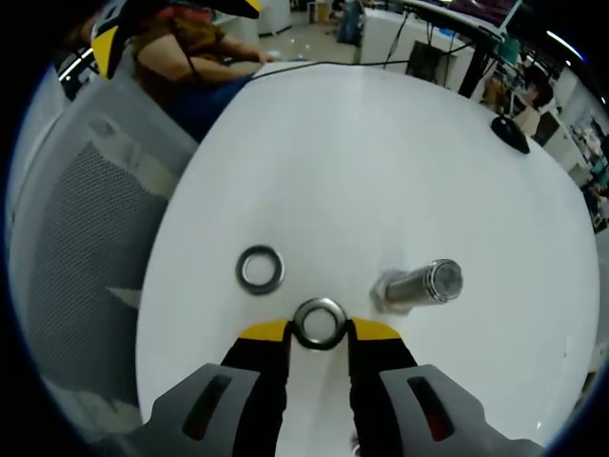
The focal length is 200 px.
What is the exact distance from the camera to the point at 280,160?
173 mm

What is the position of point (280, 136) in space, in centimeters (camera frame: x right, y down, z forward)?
(-3.1, -9.7, 18.6)

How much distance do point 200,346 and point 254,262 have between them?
3.10 inches

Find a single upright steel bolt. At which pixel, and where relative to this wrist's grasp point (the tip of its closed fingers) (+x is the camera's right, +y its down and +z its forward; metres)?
[419, 287], offset (0.042, -0.039, -0.050)

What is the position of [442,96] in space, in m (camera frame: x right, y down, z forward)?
(0.220, -0.229, 0.228)

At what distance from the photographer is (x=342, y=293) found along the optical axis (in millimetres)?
129

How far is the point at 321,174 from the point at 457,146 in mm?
178

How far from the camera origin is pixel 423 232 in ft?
0.466

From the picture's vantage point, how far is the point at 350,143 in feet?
0.587

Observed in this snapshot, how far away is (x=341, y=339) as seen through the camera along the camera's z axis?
0.377ft

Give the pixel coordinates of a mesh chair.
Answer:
[87,219]

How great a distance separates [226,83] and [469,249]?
0.708 metres

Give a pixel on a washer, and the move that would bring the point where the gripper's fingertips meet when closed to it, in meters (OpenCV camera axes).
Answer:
(319,323), offset (0.001, -0.003, -0.004)

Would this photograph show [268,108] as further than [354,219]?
Yes

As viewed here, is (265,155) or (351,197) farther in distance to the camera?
(265,155)

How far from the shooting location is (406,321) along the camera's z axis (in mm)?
118

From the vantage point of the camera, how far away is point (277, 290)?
13.1 centimetres

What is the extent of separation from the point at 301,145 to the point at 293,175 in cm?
3.8

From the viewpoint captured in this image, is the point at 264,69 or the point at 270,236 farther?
the point at 264,69

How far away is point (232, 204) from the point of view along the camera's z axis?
158 millimetres
